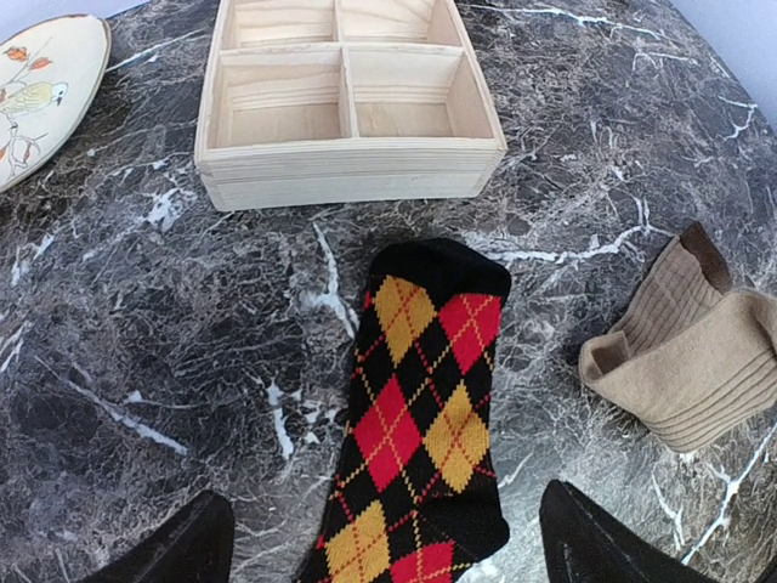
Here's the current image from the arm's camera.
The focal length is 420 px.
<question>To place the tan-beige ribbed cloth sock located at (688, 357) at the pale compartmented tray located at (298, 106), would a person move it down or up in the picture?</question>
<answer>up</answer>
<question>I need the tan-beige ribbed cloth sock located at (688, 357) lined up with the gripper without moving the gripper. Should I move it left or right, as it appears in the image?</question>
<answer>left</answer>
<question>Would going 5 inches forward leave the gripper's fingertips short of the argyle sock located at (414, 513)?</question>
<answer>nope</answer>
